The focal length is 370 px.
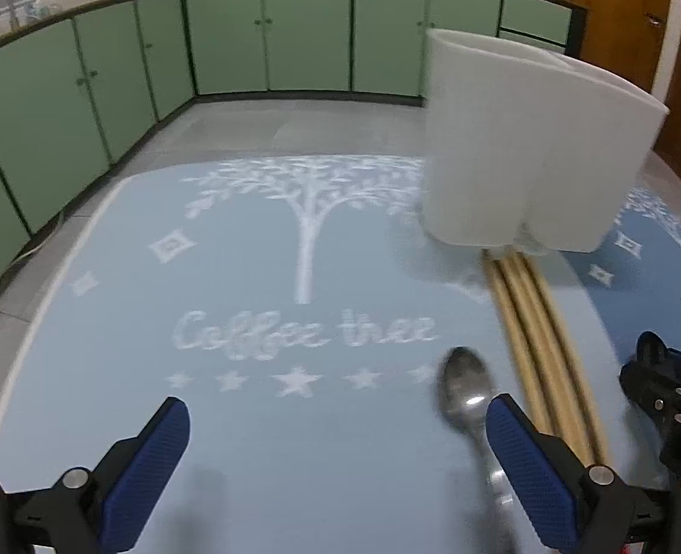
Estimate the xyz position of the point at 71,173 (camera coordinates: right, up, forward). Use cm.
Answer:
(-102.6, 40.5, 110.3)

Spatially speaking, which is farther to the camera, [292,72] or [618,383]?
[292,72]

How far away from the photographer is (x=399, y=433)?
0.143 metres

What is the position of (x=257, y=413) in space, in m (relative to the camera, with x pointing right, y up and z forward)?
(-0.036, -0.058, 0.149)

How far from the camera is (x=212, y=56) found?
1.747m

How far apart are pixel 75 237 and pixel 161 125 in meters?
0.899

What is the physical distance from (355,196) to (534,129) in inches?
5.28

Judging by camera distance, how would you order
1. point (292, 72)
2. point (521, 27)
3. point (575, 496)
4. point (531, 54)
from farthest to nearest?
1. point (292, 72)
2. point (521, 27)
3. point (531, 54)
4. point (575, 496)

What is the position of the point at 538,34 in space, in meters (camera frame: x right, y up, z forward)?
(0.988, 1.221, 1.367)

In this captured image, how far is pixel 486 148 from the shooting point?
174 mm

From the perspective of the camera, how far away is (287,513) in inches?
4.69

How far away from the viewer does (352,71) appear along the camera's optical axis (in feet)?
5.718

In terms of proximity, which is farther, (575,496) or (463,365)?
(463,365)

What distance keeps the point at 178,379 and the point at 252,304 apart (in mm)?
55

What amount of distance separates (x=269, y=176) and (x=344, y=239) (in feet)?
0.312

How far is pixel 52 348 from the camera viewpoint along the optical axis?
0.166 meters

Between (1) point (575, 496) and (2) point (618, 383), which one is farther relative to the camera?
(2) point (618, 383)

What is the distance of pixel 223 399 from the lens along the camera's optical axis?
15.3 centimetres

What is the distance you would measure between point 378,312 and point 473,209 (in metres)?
0.083

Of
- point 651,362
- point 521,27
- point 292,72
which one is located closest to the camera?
point 651,362

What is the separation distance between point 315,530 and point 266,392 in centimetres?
6.4

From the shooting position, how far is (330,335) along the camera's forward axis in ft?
0.585

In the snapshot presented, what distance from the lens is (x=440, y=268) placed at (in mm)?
210
